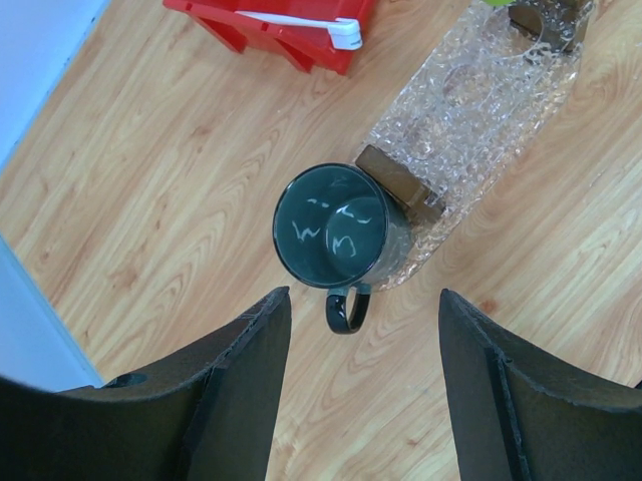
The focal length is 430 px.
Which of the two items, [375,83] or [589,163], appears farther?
[375,83]

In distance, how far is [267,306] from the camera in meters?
0.12

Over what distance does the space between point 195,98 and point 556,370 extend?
49.8 centimetres

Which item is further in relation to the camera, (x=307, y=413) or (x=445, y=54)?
(x=307, y=413)

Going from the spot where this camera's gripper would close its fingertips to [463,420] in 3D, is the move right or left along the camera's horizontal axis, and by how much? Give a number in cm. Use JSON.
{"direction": "right", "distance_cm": 2.1}

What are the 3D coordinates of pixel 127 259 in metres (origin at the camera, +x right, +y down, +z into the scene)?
(-0.218, 0.021, 0.519)

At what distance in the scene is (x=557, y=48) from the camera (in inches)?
10.78

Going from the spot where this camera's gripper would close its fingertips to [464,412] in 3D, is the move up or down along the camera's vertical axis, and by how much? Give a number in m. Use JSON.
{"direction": "down", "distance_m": 0.024}

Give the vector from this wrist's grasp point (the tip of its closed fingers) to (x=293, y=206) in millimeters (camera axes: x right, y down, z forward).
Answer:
(-35, -45, 191)

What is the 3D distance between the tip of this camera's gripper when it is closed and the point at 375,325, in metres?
0.24

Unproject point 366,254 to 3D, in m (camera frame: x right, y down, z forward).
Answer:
(0.041, 0.012, 0.385)

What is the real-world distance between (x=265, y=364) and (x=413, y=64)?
14.02 inches

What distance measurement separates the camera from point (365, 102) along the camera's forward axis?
409mm

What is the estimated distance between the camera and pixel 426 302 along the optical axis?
36.5 cm

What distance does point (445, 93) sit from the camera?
0.30 metres

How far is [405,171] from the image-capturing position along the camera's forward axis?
302 millimetres

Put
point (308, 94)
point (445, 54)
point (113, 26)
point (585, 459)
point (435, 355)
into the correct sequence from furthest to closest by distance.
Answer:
point (113, 26) > point (308, 94) > point (435, 355) > point (445, 54) > point (585, 459)

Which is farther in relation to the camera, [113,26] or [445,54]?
[113,26]

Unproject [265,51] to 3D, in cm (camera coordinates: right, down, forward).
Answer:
(-5.7, -19.9, 46.6)

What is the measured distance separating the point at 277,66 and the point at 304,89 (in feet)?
0.15

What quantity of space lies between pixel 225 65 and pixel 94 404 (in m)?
0.49

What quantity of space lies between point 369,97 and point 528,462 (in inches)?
15.14

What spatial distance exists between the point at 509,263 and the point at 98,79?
0.54m

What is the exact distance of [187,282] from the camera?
47.9 centimetres

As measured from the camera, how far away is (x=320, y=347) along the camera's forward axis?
0.40m

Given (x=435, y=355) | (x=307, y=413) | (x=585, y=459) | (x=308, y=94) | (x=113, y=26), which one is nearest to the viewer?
(x=585, y=459)

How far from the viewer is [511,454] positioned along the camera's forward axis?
0.233 ft
